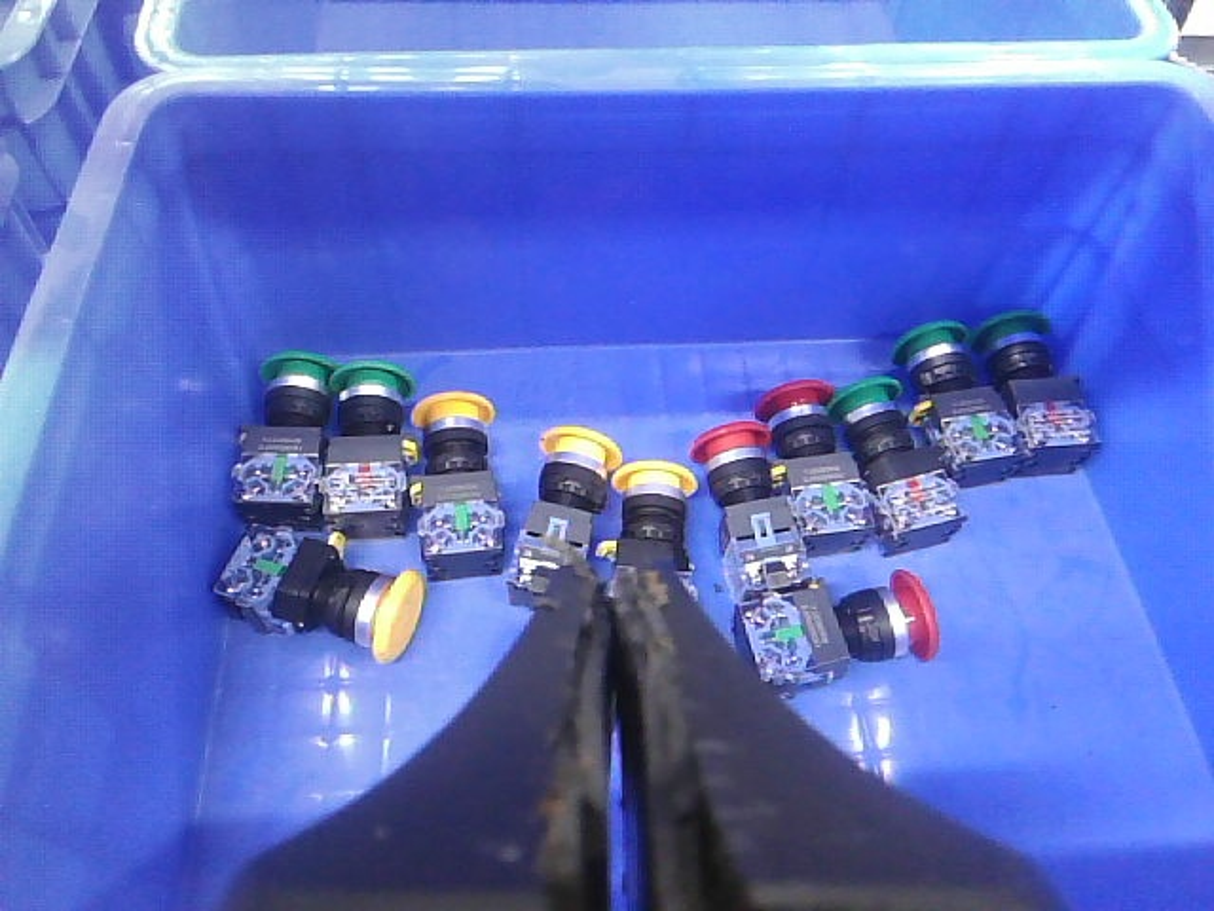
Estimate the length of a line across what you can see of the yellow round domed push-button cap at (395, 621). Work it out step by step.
Actual size ~ 3.8 cm
Edges: (381, 663), (413, 569)
Apparent size = sqrt((413 - 381)**2 + (663 - 569)**2) = 99 px
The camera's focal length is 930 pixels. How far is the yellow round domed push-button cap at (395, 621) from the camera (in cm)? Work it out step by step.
Depth = focal length * actual size / apparent size = 930 * 3.8 / 99 = 35.7 cm
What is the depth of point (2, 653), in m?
0.237
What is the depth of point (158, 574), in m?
0.328
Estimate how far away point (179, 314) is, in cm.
35.8
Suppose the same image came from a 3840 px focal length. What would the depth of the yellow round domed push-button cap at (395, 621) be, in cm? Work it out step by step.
Depth = focal length * actual size / apparent size = 3840 * 3.8 / 99 = 147.4 cm
